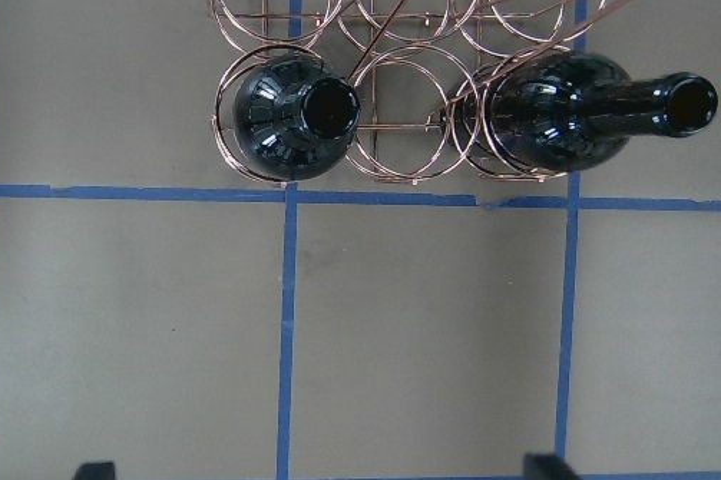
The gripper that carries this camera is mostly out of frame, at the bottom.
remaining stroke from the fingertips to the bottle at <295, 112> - 13.5 centimetres
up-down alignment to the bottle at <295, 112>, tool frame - 9.6 centimetres up
